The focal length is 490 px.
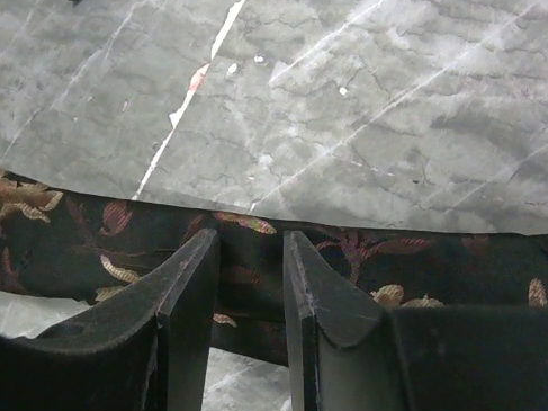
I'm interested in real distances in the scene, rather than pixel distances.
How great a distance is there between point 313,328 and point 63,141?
0.130m

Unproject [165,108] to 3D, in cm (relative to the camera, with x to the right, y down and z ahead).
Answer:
(-3.6, -3.2, 16.2)

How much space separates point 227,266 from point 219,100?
0.053 m

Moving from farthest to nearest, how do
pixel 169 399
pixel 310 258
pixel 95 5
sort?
pixel 95 5
pixel 310 258
pixel 169 399

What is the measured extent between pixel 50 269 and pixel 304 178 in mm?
86

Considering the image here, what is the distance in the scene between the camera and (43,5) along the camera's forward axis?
167mm

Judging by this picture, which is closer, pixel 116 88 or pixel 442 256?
pixel 442 256

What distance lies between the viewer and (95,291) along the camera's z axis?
15.6 cm

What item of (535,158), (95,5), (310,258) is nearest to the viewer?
(310,258)

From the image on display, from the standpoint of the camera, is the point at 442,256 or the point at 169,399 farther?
the point at 442,256

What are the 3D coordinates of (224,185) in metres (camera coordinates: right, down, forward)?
(-0.016, -0.007, 0.160)

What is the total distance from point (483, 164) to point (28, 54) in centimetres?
15.7

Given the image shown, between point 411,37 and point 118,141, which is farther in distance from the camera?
point 118,141

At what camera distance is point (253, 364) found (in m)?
0.163

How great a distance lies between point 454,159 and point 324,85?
0.148ft

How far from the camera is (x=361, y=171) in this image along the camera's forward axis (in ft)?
0.496

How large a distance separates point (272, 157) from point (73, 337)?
0.097 meters

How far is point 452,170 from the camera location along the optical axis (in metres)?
0.146

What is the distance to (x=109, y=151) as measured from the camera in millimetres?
167

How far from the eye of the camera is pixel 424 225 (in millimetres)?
149

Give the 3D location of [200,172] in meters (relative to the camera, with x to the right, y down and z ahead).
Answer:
(-0.024, -0.011, 0.161)

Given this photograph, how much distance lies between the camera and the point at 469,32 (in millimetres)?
142

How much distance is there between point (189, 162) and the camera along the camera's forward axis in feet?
0.531
